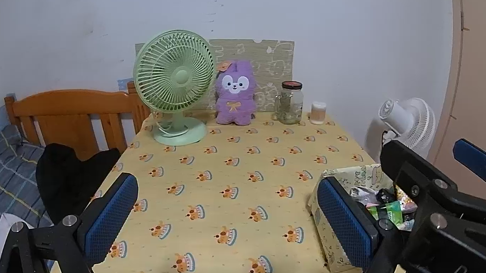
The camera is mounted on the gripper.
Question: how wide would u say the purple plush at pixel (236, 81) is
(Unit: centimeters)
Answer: 12.7

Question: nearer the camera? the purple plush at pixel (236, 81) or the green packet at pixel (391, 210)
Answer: green packet

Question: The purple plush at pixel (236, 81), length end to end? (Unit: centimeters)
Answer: 22.4

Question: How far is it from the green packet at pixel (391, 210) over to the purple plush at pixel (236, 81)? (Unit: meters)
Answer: 0.598

